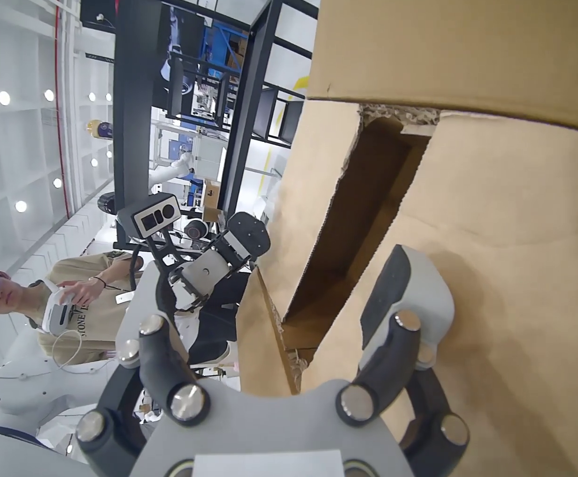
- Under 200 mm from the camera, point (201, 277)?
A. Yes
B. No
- B
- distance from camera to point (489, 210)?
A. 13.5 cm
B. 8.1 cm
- B
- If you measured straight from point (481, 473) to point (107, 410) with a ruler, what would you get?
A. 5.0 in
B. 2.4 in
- A
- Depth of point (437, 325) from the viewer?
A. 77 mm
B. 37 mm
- A
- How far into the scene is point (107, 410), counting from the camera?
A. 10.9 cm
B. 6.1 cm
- B
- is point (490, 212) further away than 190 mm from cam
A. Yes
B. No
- B
